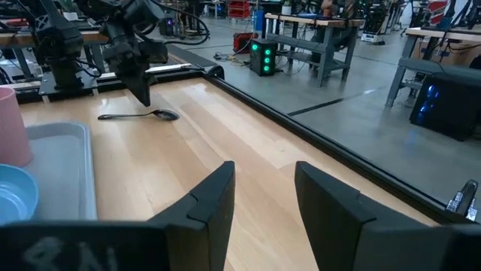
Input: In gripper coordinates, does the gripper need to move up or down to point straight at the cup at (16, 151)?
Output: down
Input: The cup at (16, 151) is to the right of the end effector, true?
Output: no
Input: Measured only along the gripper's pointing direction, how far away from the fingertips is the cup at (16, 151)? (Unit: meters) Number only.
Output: 0.218
